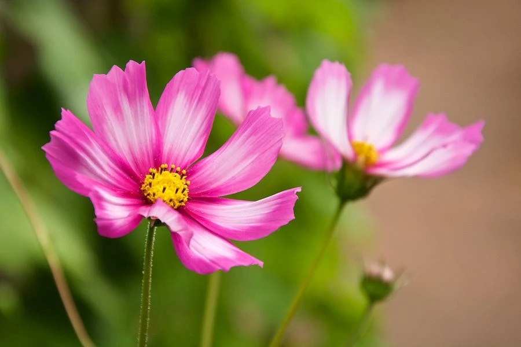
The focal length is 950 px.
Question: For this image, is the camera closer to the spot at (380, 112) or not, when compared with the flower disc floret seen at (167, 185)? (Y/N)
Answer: N

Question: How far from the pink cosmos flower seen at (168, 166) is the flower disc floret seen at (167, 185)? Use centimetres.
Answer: 1.0 centimetres

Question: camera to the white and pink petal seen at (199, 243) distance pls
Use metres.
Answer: 0.268 metres

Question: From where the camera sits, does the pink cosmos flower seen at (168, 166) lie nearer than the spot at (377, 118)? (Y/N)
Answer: Y

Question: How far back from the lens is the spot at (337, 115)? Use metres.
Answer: 0.359 metres

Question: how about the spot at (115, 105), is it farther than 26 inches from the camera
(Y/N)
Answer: N

